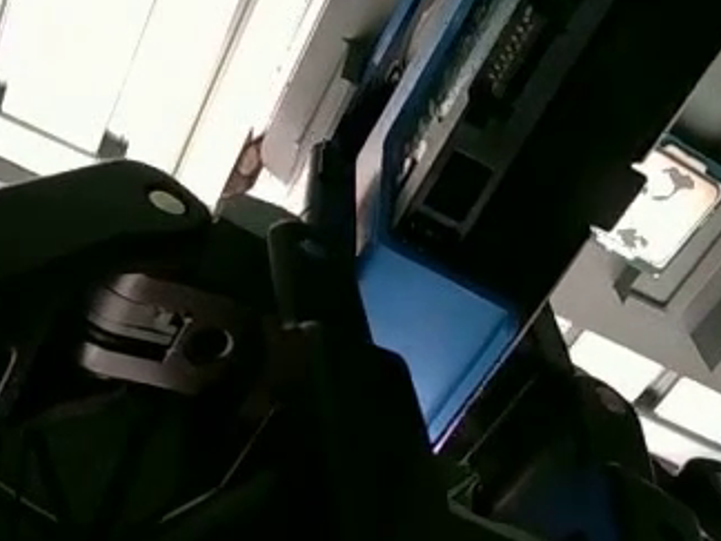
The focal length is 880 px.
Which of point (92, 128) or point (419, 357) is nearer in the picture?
point (419, 357)

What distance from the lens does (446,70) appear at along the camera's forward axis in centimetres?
12.2

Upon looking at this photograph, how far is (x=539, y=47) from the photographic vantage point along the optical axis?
0.103 meters

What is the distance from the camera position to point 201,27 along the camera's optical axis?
25.5cm

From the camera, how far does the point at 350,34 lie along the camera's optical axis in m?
0.250

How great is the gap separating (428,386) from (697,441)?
22.9cm

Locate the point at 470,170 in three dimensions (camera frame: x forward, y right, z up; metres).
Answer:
(0.108, 0.013, 0.012)

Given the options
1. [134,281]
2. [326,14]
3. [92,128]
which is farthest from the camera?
[92,128]

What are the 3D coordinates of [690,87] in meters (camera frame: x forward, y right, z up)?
(0.102, 0.038, 0.021)

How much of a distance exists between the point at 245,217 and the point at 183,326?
0.080 feet

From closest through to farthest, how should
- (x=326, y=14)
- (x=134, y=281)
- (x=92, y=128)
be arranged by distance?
1. (x=134, y=281)
2. (x=326, y=14)
3. (x=92, y=128)

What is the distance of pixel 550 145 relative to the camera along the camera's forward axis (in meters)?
0.106

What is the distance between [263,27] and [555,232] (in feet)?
0.546

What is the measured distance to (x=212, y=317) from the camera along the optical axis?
0.107 metres

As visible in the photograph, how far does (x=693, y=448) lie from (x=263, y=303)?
25.2cm

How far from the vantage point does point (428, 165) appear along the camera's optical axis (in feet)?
0.355

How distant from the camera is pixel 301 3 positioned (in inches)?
9.89

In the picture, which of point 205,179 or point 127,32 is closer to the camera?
point 127,32

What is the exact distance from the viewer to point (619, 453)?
11.1cm

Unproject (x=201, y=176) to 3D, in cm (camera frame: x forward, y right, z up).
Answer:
(27.6, -5.0, 2.9)

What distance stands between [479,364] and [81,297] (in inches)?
2.04

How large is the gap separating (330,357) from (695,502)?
0.187ft
